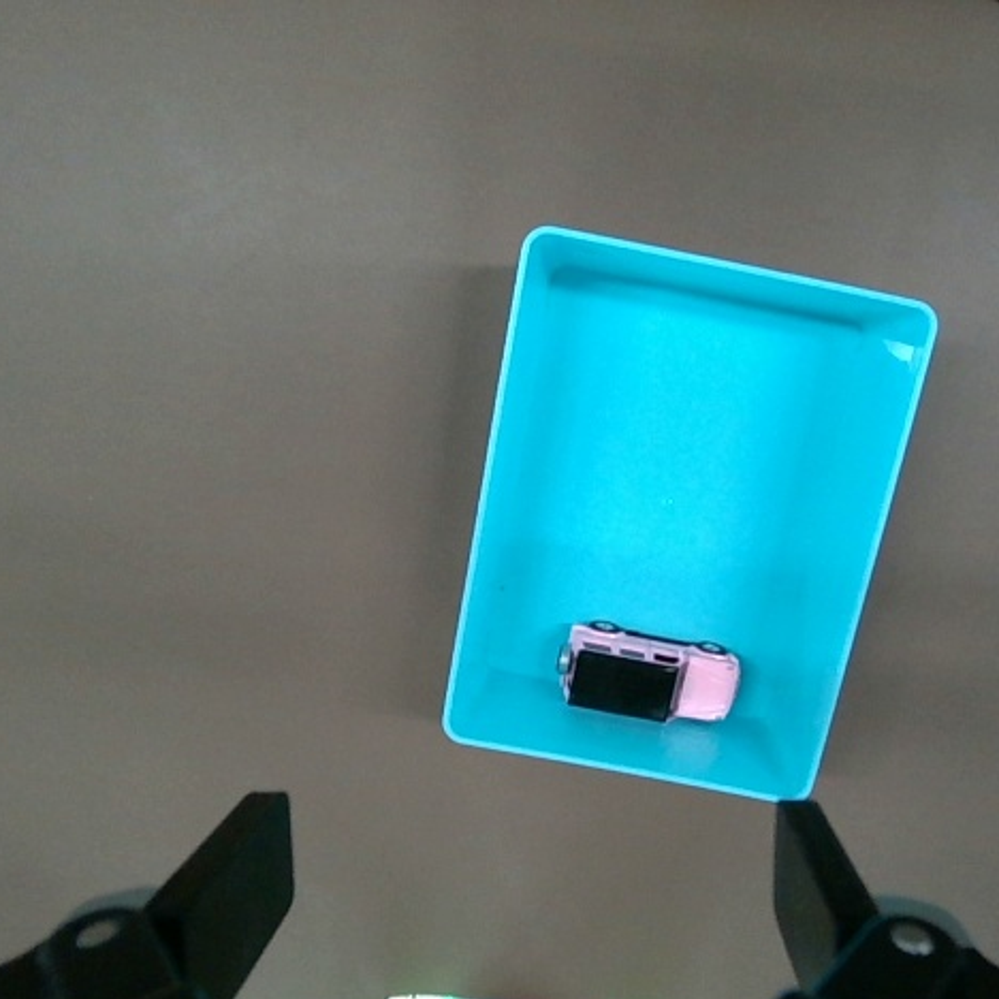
wondering how long the pink jeep toy is
=> 4.9 in
How wide do my fingers need to spread to hold the pink jeep toy?
=> 2.1 in
What distance is the pink jeep toy from the camera at?
=> 22.3 in
